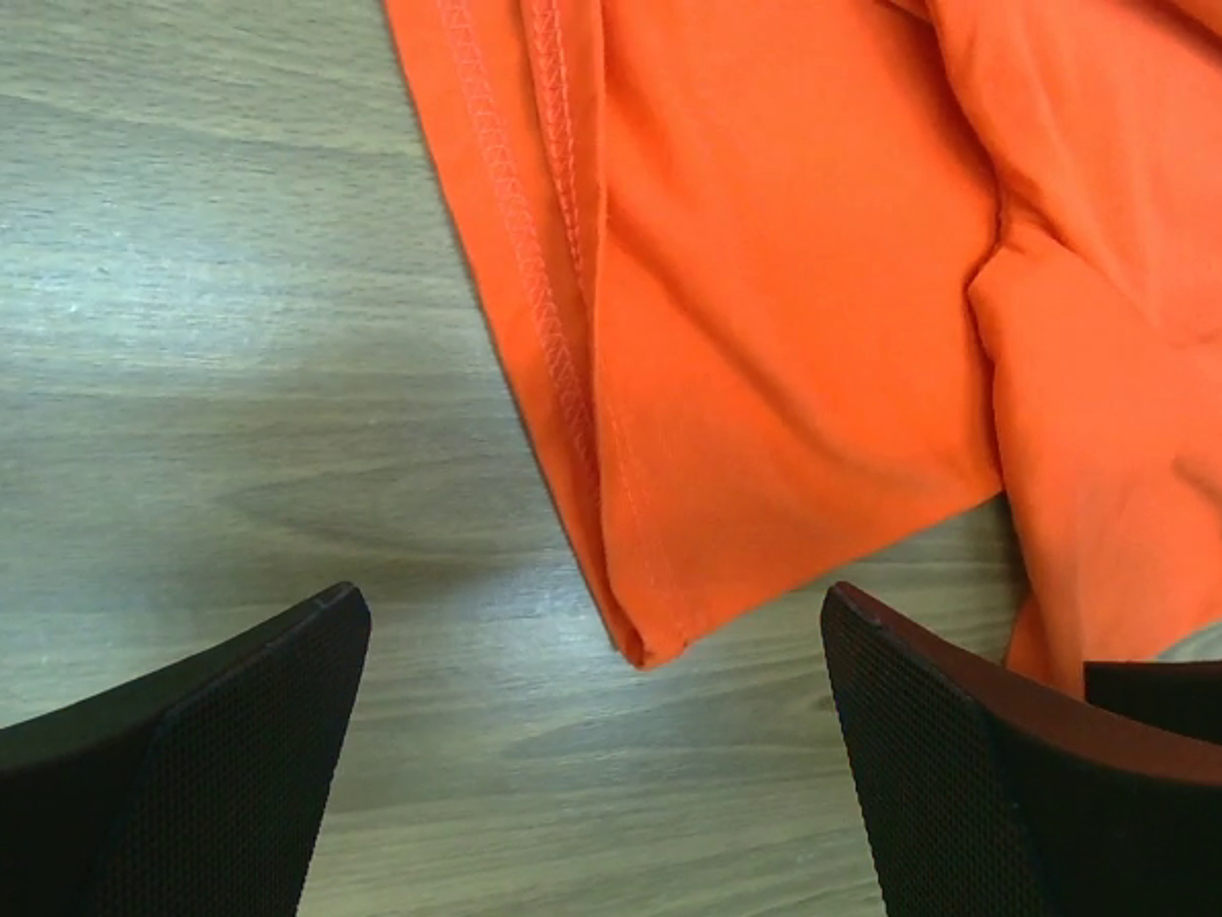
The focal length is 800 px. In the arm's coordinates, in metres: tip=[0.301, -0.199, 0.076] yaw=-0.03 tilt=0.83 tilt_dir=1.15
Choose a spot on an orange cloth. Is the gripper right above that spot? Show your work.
Orange cloth: pixel (830, 265)
Spot straight below the gripper: (507, 546)
Error right in the picture ≈ 0.094 m
Error up in the picture ≈ 0.075 m
Picture right, in the arm's axes = (cos(yaw), sin(yaw)) = (cos(-0.03), sin(-0.03)) = (1.000, -0.030)
Picture up, in the arm's axes = (-sin(yaw), cos(yaw)) = (0.030, 1.000)
Move = error right × picture right + error up × picture up = 0.094 × (1.000, -0.030) + 0.075 × (0.030, 1.000) = (0.096, 0.072) m
Goal = tip + move = (0.301, -0.199) + (0.096, 0.072) = (0.397, -0.127) m
Distance to move = √(0.096² + 0.072²) = 0.120 m
Lined up (within 0.02 m)? 0.120 ≥ 0.02, so no
